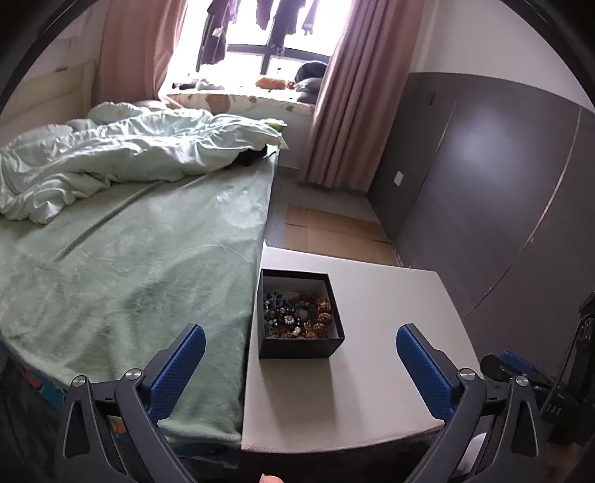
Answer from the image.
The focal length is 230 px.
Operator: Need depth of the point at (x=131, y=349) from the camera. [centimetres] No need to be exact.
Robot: 23 centimeters
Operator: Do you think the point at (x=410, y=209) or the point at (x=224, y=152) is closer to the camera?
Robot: the point at (x=224, y=152)
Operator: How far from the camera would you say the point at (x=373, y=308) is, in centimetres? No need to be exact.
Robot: 39 centimeters
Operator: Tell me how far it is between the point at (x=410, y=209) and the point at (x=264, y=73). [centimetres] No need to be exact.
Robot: 211 centimeters
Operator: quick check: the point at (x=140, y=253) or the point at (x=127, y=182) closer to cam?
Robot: the point at (x=140, y=253)
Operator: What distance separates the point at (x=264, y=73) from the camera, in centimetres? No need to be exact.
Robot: 186 centimeters
